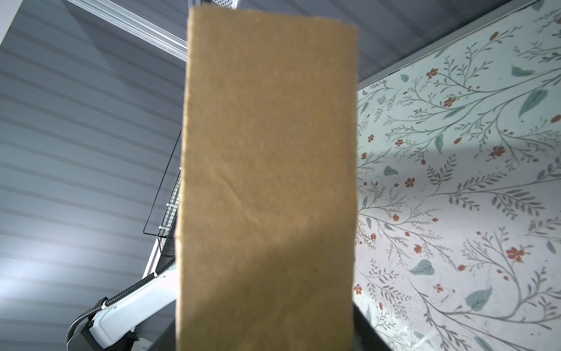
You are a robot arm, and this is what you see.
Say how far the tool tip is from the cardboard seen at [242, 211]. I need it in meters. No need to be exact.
0.06 meters
